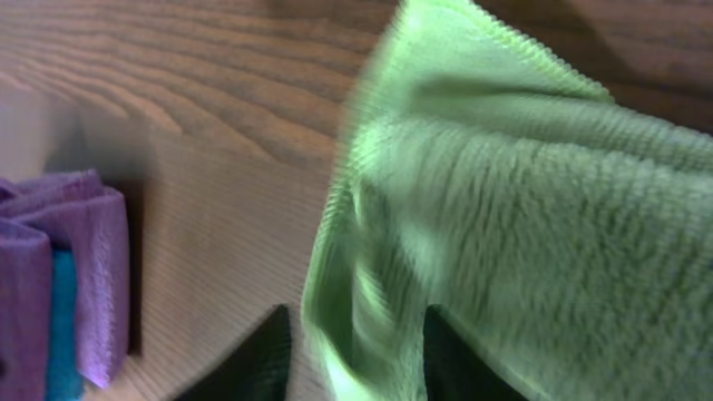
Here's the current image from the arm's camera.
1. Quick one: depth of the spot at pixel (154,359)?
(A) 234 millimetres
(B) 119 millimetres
A
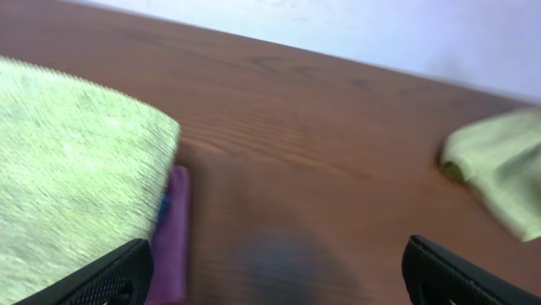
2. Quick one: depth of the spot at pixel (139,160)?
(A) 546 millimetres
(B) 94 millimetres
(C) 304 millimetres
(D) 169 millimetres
D
